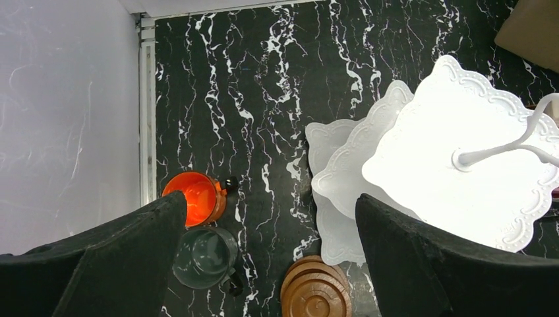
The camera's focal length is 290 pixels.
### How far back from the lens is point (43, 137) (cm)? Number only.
34.9

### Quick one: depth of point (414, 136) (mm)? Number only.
260

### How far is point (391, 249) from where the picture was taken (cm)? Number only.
10.3

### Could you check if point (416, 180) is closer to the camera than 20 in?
Yes.

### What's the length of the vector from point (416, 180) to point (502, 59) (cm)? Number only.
47.8

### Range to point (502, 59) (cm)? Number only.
54.3

